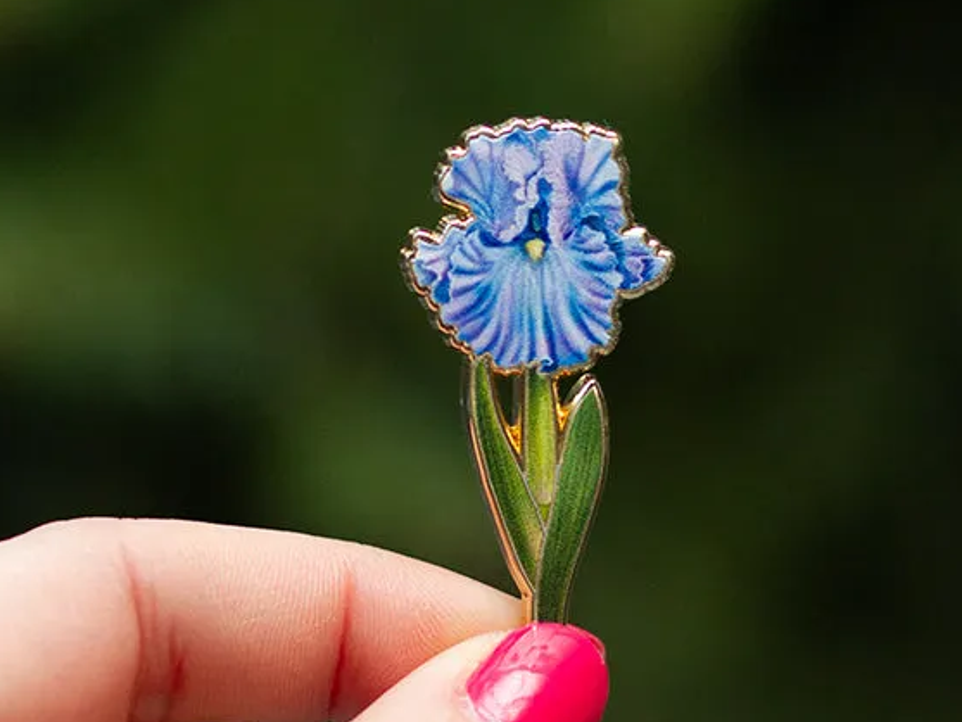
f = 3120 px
Q1. need width of the iris flower pin at (536,327)
[1] 0.4 in [2] 0.8 in [3] 1.7 in
A1. [2]

Q2. Width of the flower petal at (532,301) greater than 1 in?
[1] Yes [2] No
A2. [2]

Q3. How big is the iris flower pin at (536,327) along its longest side?
[1] 2.8 in [2] 1.8 in
A3. [2]

